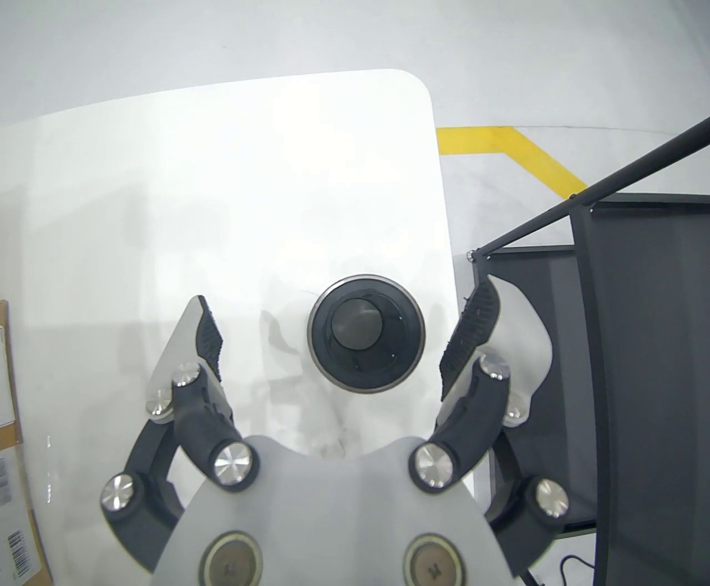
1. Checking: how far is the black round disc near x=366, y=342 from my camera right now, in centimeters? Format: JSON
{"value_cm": 11.6}
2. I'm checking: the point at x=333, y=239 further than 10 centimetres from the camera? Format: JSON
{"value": true}
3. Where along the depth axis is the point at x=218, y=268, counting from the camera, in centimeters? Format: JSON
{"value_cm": 18.6}
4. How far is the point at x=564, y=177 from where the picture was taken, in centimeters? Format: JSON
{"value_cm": 79.7}
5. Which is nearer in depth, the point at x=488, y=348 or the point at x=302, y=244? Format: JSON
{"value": "point at x=488, y=348"}
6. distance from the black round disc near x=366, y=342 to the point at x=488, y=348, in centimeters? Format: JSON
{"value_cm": 5.2}
